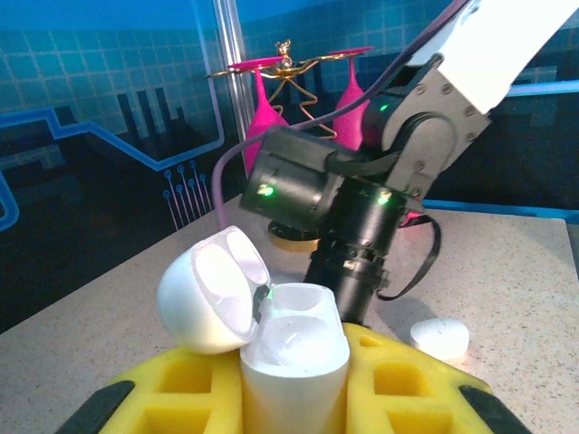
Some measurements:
Estimate how far from the lens the open charging case near (294, 363) is. (Unit: cm) Return JSON.
=> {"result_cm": 6.0}
What distance separates the spot at pixel (413, 368) from the camera, in cm? Return JSON.
=> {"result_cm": 6.8}
How far into the scene is the spot at pixel (82, 242), counting from the camera, in cm? Return JSON.
=> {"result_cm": 60.7}
Where along the depth axis is the spot at pixel (575, 179), counting from the camera, in cm? Return JSON.
=> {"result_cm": 61.0}
depth check: the spot at pixel (139, 90) vs the spot at pixel (185, 286), which is farther
Return JSON.
=> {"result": "spot at pixel (139, 90)"}
Please report how much more distance separates the camera from the spot at pixel (495, 172) than from the spot at pixel (505, 336). (Unit: cm) Return JSON.
=> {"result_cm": 29.5}
Say how far the spot at pixel (82, 242) is from the open charging case near (294, 363). (Unit: cm) Return JSON.
=> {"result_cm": 65.6}
